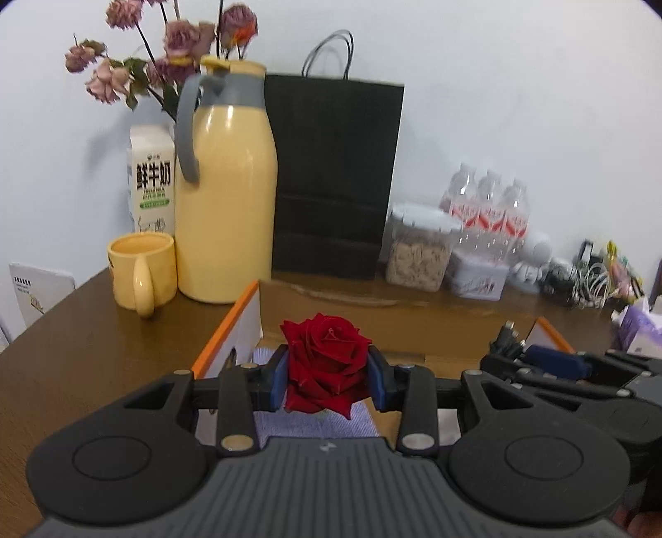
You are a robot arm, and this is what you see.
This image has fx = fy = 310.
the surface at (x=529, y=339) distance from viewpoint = 30 centimetres
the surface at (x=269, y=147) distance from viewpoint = 36 centimetres
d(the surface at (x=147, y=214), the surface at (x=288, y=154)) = 24 centimetres
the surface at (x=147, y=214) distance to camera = 42 centimetres
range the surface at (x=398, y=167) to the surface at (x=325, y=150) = 18 centimetres
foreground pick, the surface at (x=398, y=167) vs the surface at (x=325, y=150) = The surface at (x=325, y=150)
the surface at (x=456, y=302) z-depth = 48 centimetres
